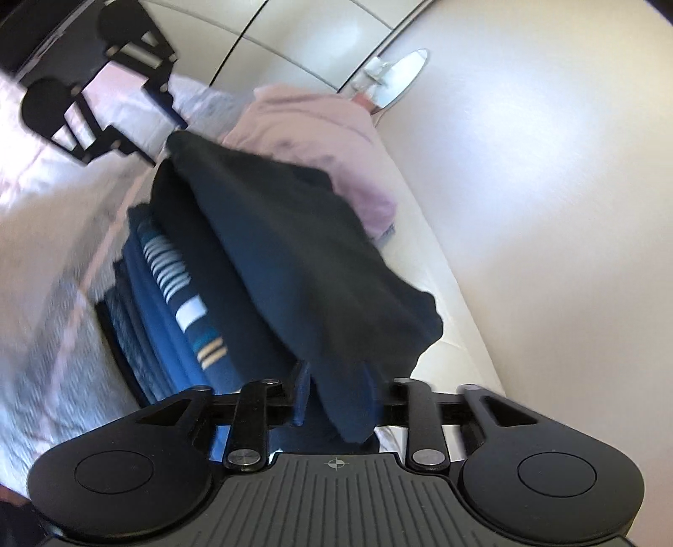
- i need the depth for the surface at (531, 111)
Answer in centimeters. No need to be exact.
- about 69 cm
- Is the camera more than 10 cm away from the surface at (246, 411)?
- no
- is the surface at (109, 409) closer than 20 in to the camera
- yes
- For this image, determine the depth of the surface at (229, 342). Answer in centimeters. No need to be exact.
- about 22 cm
